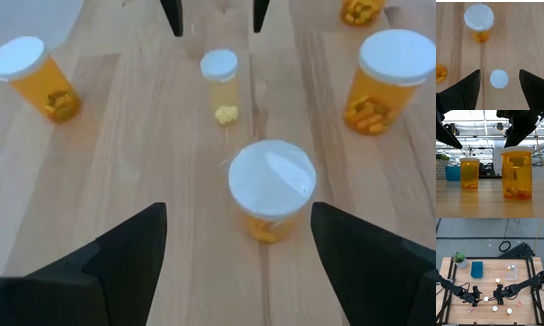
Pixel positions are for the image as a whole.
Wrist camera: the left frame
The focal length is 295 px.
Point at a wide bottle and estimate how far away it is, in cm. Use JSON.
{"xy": [271, 185], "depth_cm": 15.0}
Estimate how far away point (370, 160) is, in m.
0.221
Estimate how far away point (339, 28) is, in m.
0.295
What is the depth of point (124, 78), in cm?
29.9
